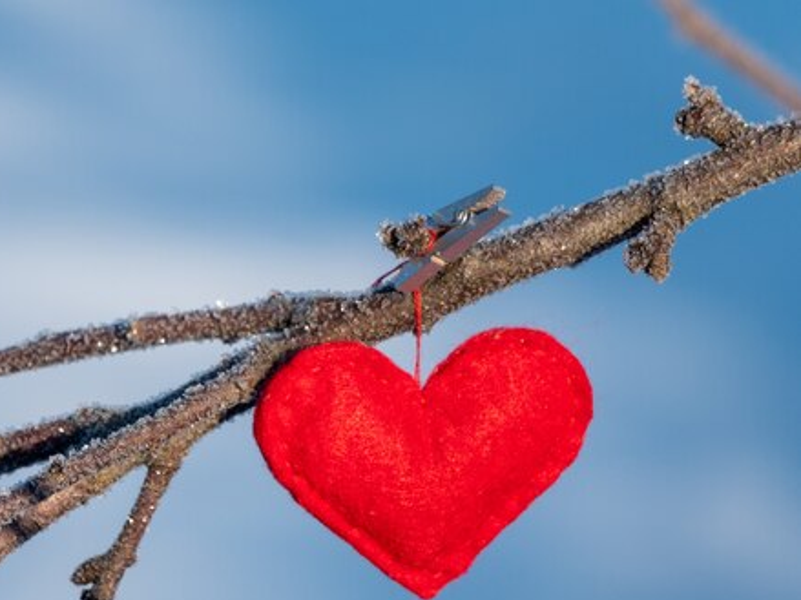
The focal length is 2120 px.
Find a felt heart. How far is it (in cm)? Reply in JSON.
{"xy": [426, 445], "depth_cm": 40.7}
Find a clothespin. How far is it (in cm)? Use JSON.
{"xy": [440, 237], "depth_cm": 39.3}
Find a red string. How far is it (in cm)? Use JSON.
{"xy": [416, 331], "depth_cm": 40.2}
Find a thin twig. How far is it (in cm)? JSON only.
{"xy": [128, 538], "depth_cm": 42.8}
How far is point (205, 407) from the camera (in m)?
0.384
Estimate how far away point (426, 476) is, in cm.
40.5
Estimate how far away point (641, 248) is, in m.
0.400
